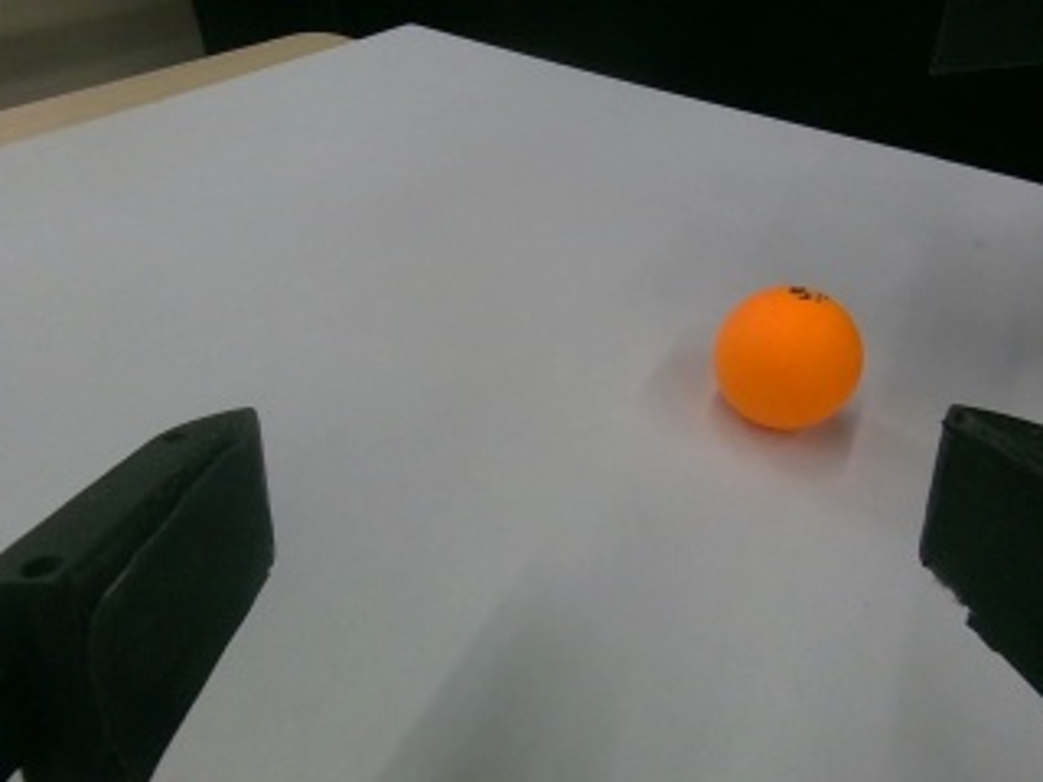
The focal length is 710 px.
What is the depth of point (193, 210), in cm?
28.6
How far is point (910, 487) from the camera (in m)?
0.20
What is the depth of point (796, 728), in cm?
14.5
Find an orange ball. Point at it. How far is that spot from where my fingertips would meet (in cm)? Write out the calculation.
Where the fingertips would meet: at (582, 437), depth ≈ 11.4 cm
Orange ball: at (787, 350), depth ≈ 18.4 cm
Ahead = object depth − fingertip depth = 18.4 − 11.4 = 7.0 cm
Right of the fingertips ≈ 5.9 cm
Down from the fingertips ≈ -1.8 cm
Distance = √(ahead² + right² + down²) = √(7.0² + 5.9² + (-1.8)²) = 9.3 cm
